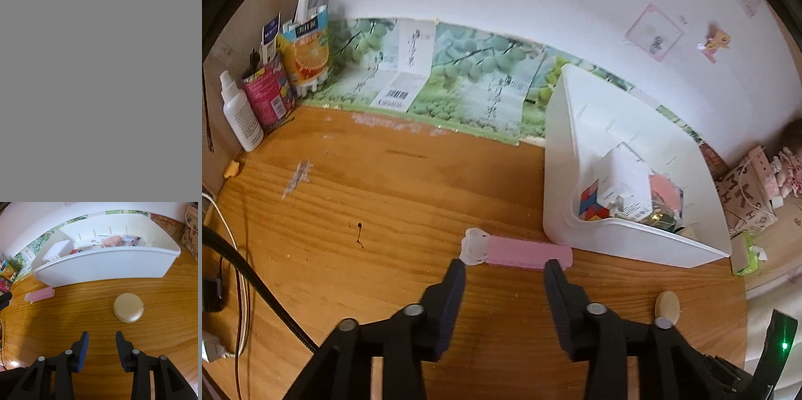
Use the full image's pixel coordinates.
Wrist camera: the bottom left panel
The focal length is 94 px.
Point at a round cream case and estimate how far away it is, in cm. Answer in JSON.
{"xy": [128, 308], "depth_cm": 15.3}
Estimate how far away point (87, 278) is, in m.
0.188
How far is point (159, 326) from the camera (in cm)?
14.6
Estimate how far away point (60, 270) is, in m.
0.156
